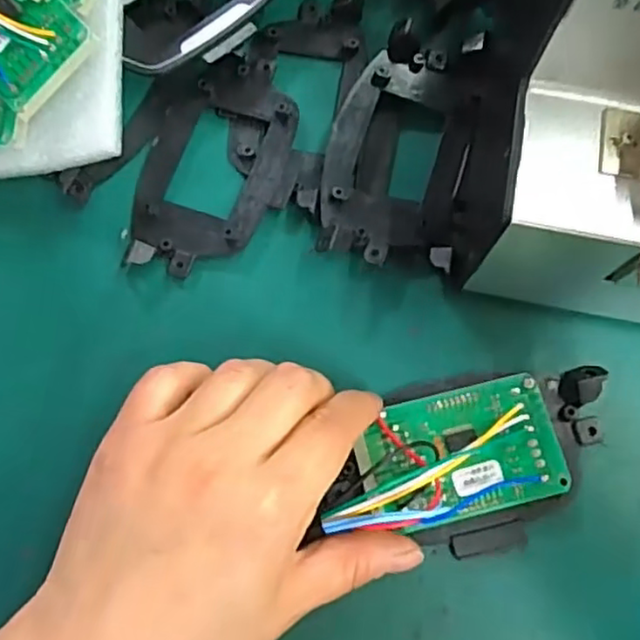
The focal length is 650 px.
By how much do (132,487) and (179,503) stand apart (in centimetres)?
1.8

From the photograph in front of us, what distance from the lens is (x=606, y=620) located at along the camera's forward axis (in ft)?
0.853

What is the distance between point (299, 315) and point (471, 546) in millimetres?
119

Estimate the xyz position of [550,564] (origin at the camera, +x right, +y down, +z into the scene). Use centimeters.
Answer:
(9.2, 9.7, 26.4)

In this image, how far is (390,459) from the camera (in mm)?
264

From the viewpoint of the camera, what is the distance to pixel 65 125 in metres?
0.287

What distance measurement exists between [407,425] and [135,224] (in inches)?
6.04

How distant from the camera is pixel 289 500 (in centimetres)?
20.8

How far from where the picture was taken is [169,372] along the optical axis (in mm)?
239

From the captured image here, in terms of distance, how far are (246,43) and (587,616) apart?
0.959 feet

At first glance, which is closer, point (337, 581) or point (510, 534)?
point (337, 581)

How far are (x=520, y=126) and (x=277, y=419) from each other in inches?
5.19

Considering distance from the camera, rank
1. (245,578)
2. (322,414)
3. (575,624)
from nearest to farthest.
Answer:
(245,578), (322,414), (575,624)

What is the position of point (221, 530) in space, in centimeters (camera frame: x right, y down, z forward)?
(-3.0, 6.5, 20.1)

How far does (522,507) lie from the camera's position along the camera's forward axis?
0.266 metres

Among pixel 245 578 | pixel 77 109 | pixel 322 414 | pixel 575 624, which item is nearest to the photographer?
pixel 245 578

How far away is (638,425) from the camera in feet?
0.919

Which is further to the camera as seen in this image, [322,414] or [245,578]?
[322,414]

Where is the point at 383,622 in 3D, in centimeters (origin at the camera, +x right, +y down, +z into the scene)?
(2.5, 11.9, 26.0)

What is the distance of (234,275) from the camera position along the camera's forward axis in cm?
29.4

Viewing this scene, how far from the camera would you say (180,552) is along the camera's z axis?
0.659ft

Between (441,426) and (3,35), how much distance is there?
25.8cm

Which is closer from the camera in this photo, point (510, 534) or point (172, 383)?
point (172, 383)
